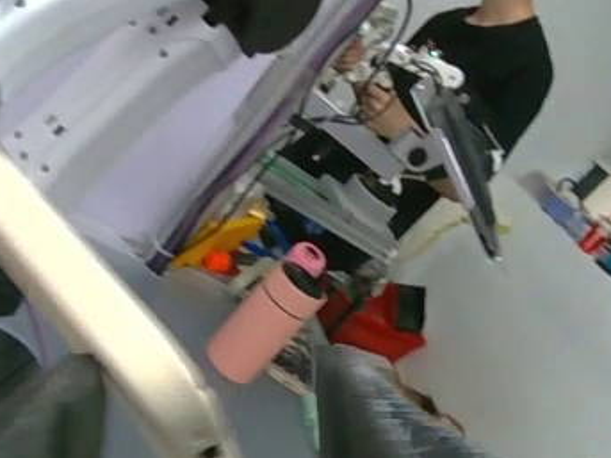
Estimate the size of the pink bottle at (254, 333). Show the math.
Physical size ≈ 14.8 cm
Edges: (219, 373), (309, 273)
Size in the image = √((309 - 219)² + (373 - 273)²) = 135 px
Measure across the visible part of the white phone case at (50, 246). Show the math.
Physical size ≈ 1.6 cm
Edges: (13, 277), (72, 228)
Size in the image = √((72 - 13)² + (277 - 228)²) = 77 px
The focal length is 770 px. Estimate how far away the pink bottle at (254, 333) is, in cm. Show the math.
Distance from the camera = focal length × physical size / size in the image = 770 × 14.8 / 135 = 84.4 cm
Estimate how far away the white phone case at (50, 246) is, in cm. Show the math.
Distance from the camera = focal length × physical size / size in the image = 770 × 1.6 / 77 = 16.0 cm
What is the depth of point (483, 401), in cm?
296.7
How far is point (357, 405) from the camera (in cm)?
11.4
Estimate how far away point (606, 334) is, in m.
2.741
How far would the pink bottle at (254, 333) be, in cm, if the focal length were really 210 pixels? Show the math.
Distance from the camera = focal length × physical size / size in the image = 210 × 14.8 / 135 = 23.0 cm
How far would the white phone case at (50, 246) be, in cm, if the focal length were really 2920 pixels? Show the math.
Distance from the camera = focal length × physical size / size in the image = 2920 × 1.6 / 77 = 60.7 cm
